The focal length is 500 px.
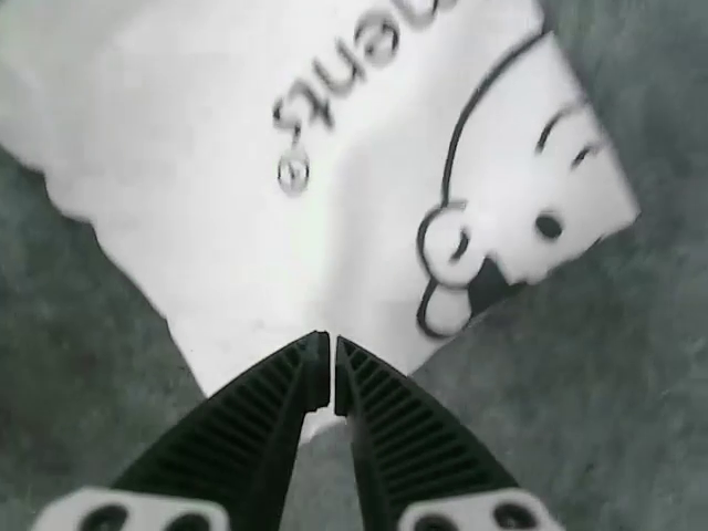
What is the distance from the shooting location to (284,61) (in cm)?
16.0

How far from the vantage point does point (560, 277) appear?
188 mm

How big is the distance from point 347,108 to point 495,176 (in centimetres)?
5.6

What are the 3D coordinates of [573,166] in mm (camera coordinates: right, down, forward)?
(72, -34, 173)

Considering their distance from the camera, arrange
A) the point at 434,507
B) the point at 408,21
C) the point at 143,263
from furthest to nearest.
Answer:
the point at 143,263 → the point at 408,21 → the point at 434,507

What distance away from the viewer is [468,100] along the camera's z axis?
165 mm

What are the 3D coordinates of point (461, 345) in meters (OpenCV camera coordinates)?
(0.038, 0.031, 0.196)

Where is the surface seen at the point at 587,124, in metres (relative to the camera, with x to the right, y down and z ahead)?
(0.075, -0.048, 0.169)

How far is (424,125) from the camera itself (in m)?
0.167

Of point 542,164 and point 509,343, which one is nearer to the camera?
point 542,164

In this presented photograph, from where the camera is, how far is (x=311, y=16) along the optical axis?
156mm

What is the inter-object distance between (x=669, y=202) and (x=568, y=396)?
0.085 metres

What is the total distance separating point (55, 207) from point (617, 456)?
0.801ft

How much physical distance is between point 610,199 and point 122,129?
169mm

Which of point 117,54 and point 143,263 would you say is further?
point 143,263

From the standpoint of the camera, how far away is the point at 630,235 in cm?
18.4

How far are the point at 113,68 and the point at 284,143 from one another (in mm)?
58

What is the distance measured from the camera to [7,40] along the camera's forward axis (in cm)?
15.5

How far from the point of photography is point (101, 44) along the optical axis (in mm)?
156

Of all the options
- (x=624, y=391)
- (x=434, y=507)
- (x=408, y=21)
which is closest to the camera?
(x=434, y=507)

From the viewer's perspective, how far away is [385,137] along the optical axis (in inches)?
6.63

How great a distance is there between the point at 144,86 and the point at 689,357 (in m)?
0.227

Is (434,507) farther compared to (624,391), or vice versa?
(624,391)
